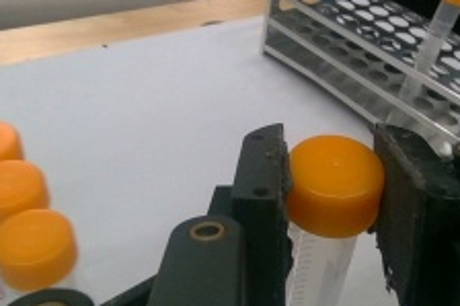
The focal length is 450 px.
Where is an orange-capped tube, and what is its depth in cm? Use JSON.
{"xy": [9, 185], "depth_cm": 13.4}
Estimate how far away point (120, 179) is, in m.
0.305
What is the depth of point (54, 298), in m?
0.061
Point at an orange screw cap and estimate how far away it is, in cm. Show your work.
Position in the image: (333, 200)
Edge pixels: (294, 186), (382, 186)
Apparent size = 382 − 294 = 88 px
Real size ≈ 1.9 cm
Depth = focal length × real size ÷ apparent size = 450 × 1.9 ÷ 88 = 9.7 cm
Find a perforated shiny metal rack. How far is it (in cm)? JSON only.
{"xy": [358, 37], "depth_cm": 37.1}
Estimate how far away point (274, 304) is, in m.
0.082
